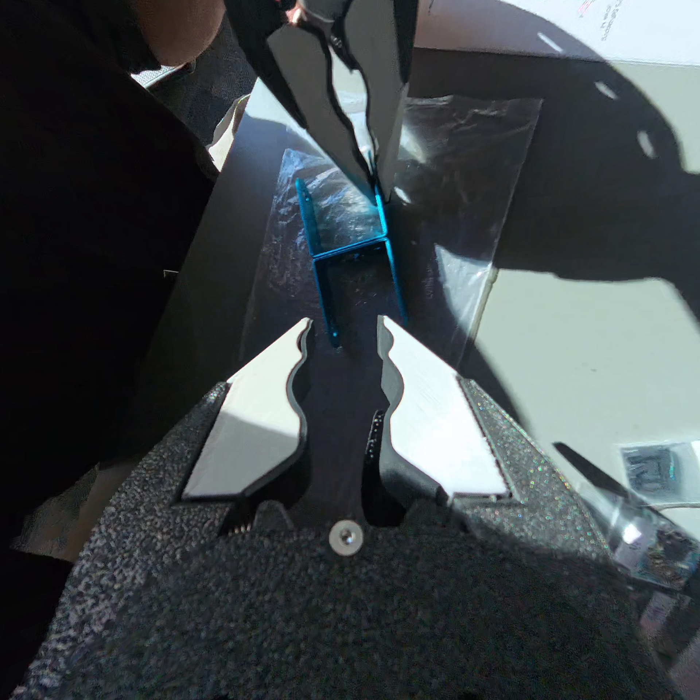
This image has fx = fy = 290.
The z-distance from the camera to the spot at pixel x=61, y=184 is 19.8 cm.
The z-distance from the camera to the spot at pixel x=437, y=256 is 20.9 cm.
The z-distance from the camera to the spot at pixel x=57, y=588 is 24.8 cm.
